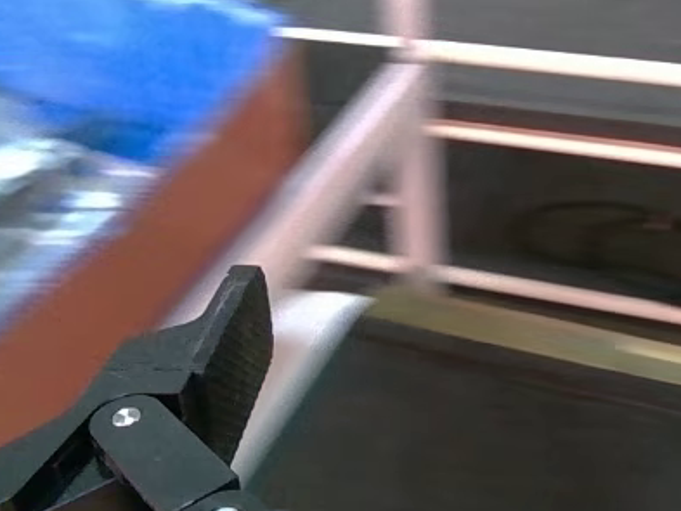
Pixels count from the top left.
| the surface at (499,4) compared to the surface at (515,501), nearer | surface at (515,501) |
| depth excess of the surface at (359,264) over the surface at (239,26) (cm) | 90.1 |
| the surface at (468,96) depth estimate (cm) | 101.1 |
| farther from camera (the surface at (352,395) vs the surface at (136,468)) | surface at (352,395) |
